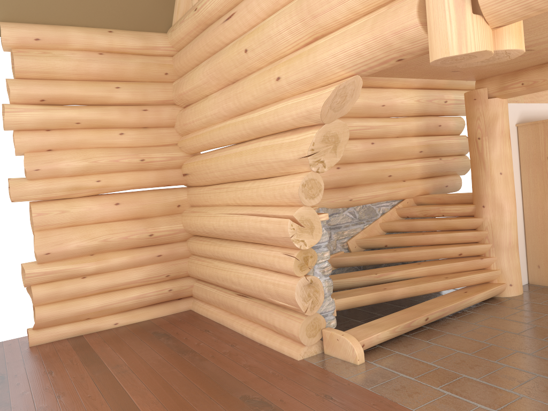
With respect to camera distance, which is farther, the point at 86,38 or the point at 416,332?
the point at 86,38

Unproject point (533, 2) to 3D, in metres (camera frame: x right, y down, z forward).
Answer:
(1.48, -1.16, 2.70)

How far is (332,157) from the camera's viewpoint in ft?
16.0

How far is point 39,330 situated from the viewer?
6.57 metres

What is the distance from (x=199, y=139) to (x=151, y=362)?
3092 mm

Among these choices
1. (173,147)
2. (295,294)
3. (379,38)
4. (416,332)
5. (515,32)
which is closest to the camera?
(515,32)

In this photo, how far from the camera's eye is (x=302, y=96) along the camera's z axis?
4.61m

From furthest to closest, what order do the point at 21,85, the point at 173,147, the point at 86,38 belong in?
the point at 173,147, the point at 86,38, the point at 21,85

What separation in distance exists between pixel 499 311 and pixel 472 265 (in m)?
0.76

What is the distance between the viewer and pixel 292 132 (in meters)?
5.01

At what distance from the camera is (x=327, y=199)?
677 cm

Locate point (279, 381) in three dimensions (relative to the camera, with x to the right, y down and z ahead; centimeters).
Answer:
(5, 169, 455)

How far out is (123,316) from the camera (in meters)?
7.11

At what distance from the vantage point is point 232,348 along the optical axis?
563cm

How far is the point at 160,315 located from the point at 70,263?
157 cm

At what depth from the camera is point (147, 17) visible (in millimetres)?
7175

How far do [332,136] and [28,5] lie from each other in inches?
182

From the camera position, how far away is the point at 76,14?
21.9 ft

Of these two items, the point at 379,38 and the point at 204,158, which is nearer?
the point at 379,38

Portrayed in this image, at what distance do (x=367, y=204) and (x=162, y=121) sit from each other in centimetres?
340

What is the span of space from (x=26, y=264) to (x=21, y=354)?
1184 mm

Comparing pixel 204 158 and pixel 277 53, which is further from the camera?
pixel 204 158

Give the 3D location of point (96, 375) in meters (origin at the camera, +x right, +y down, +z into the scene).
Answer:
(-1.94, 1.86, 5.19)
